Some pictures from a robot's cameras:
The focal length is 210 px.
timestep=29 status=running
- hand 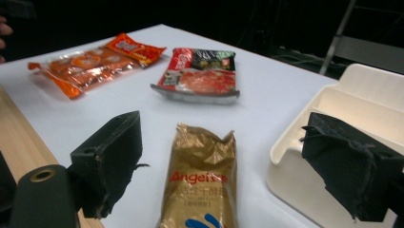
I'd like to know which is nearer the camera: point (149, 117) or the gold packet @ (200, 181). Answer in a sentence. That would be the gold packet @ (200, 181).
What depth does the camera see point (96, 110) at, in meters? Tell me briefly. Approximately 0.352 m.
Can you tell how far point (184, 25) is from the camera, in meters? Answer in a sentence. The depth is 1.670 m.
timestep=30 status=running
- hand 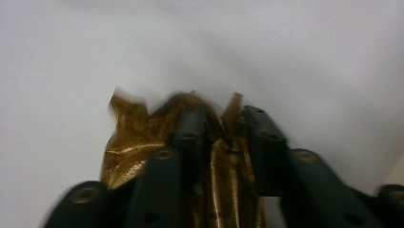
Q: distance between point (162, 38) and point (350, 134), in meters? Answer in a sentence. My estimate is 0.122 m.
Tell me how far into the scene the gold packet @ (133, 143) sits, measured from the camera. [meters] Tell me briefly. Depth: 0.088 m.
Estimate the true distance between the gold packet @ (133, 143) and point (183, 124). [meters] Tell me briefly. Somewhere around 0.024 m.
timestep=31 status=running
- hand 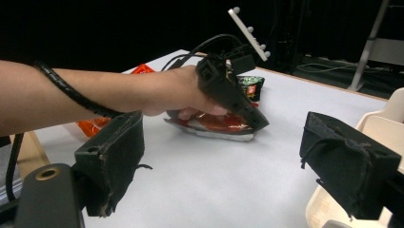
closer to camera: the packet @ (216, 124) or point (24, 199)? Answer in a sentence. That's point (24, 199).
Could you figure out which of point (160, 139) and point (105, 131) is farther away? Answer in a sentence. Point (160, 139) is further away.
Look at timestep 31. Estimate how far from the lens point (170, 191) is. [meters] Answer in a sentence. I'd estimate 0.274 m.
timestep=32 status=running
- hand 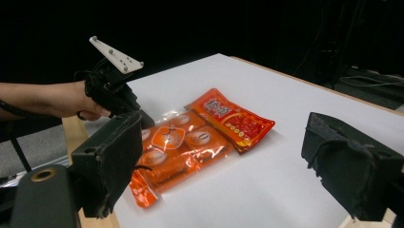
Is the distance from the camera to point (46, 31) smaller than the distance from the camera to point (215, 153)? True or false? false
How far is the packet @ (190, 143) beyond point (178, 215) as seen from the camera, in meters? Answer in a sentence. I'd say 0.091 m.
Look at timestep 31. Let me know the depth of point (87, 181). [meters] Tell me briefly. Estimated at 0.066 m.
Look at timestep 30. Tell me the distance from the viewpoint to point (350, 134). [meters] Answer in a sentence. Its depth is about 0.110 m.
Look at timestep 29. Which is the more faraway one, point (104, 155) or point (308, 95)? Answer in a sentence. That's point (308, 95).
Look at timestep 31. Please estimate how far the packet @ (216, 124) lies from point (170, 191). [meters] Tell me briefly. Estimated: 0.121 m.
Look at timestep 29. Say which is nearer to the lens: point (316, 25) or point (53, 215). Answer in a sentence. Point (53, 215) is closest.
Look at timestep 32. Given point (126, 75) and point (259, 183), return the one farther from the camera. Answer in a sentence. That's point (126, 75).
